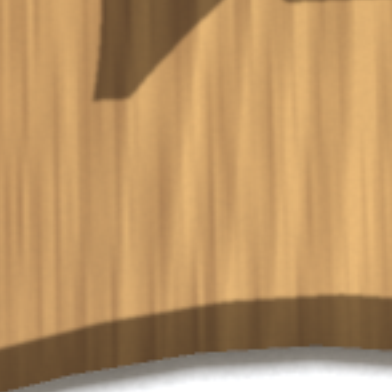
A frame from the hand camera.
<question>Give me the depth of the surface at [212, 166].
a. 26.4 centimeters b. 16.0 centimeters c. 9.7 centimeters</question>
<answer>b</answer>
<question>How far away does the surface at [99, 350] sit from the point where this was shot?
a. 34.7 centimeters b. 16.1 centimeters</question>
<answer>b</answer>
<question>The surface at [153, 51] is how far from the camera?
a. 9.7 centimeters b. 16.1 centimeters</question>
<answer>b</answer>
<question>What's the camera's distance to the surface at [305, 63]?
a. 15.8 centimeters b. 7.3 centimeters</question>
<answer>a</answer>
